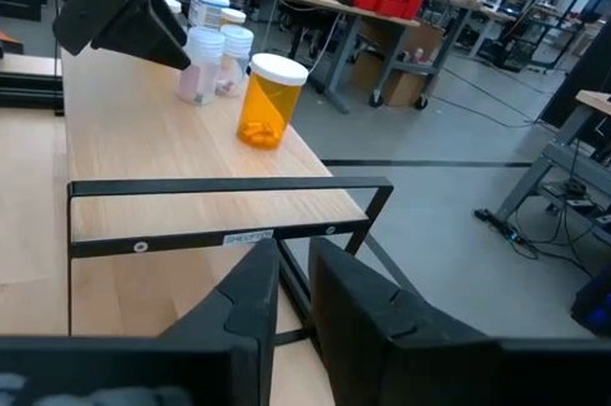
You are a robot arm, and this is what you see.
<question>For this image, determine the depth of the orange medicine bottle at pixel (x=279, y=75). [cm] No need to be exact. Format: JSON</question>
<answer>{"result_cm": 30}</answer>
<question>How wide must the gripper open to fit around the orange medicine bottle at pixel (x=279, y=75) (cm)? No need to be exact. Format: JSON</question>
<answer>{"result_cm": 4}</answer>
<question>Actual length of the orange medicine bottle at pixel (x=279, y=75), please. [cm] No need to be exact. Format: JSON</question>
<answer>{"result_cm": 7}</answer>
